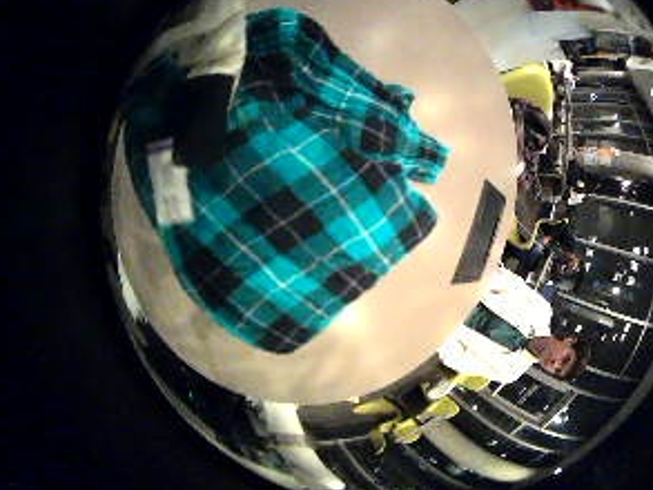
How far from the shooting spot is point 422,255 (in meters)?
0.23

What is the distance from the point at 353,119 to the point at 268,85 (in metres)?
0.07

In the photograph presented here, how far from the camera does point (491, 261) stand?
0.30 meters

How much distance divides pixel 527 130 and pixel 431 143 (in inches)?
24.81

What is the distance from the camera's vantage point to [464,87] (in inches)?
4.95

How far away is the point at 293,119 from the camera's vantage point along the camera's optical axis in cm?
10.6

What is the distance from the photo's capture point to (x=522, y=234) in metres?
1.11

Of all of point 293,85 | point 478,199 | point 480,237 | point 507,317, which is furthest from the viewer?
point 507,317

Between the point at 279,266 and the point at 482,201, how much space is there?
0.35m

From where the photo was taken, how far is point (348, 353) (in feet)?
0.90

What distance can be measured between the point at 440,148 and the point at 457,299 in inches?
13.36

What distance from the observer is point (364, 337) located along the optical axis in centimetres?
26.7

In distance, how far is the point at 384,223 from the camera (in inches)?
5.40

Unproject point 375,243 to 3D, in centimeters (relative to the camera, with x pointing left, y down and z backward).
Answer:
(-4.2, 0.0, -14.5)

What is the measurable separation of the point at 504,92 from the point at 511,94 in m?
0.32

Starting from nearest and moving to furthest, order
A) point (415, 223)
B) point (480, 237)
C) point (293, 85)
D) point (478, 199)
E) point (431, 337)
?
point (293, 85) → point (415, 223) → point (478, 199) → point (480, 237) → point (431, 337)

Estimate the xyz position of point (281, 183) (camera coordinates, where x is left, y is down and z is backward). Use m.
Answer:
(0.034, -0.041, -0.120)

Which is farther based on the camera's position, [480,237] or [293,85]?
[480,237]

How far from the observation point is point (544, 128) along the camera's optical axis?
0.13 meters

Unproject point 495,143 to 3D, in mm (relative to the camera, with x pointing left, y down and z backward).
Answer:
(-325, -197, -172)

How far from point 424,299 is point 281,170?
29.6 centimetres

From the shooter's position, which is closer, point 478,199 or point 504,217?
point 478,199

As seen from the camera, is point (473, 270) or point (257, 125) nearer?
point (257, 125)
